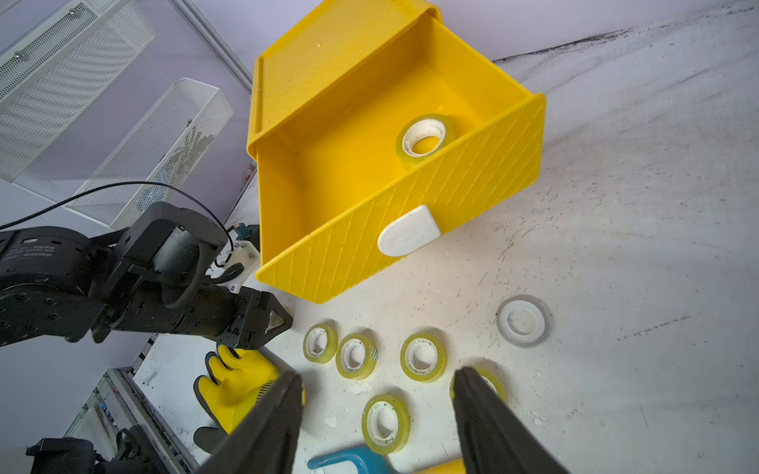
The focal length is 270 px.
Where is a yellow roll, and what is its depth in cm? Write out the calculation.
Location: (386, 435)
Edges: (361, 424), (410, 424)
Span in the image = 410 - 361 = 49 px
Real span ~ 5.1 cm
Distance from the camera = focal length * real span / span in the image = 270 * 5.1 / 49 = 28.1 cm
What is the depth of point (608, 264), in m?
0.261
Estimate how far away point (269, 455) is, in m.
0.075
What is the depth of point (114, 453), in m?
0.453
